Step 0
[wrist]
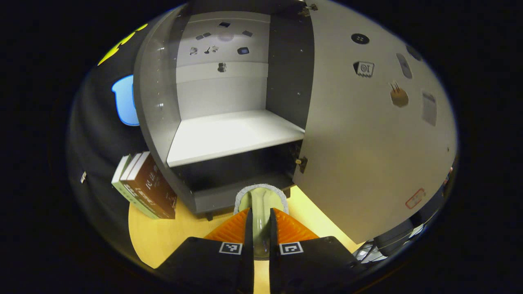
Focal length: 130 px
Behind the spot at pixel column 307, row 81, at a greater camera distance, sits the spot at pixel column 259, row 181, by 149 mm.
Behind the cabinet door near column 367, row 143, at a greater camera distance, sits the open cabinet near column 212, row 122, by 219 mm.
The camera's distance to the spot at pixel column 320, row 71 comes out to 233 mm.
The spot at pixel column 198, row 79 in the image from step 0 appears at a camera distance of 372 mm.
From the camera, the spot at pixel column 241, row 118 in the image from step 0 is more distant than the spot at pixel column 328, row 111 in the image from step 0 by 190 mm.
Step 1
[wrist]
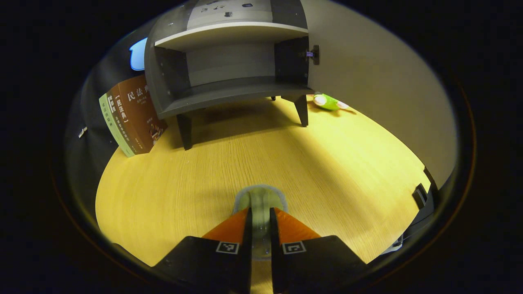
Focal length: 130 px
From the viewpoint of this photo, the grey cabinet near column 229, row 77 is 429 mm away.
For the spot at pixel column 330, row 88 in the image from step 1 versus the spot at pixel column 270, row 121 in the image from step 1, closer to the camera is the spot at pixel column 330, row 88 in the image from step 1.
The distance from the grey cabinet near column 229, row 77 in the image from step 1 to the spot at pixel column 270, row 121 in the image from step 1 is 268 mm.
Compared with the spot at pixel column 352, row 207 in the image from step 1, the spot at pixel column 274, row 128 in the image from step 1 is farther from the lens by 196 mm.
